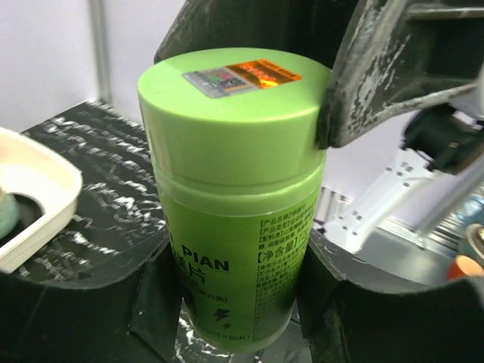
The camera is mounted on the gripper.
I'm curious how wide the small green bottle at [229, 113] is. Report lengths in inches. Somewhere near 1.7 in.
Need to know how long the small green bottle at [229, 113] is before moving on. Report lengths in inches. About 4.4 in, I think.
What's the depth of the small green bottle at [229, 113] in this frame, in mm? Close to 62 mm.
